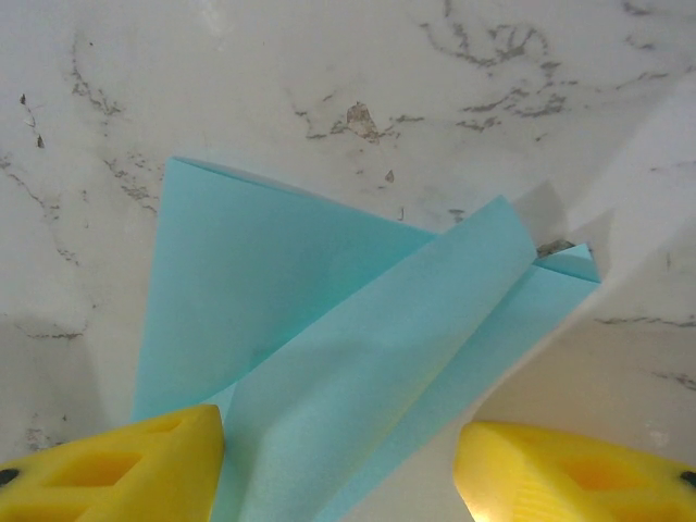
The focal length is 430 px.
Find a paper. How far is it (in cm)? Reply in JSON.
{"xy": [339, 328], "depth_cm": 8.2}
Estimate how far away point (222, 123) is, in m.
0.09
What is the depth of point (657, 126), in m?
0.07
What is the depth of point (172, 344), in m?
0.10
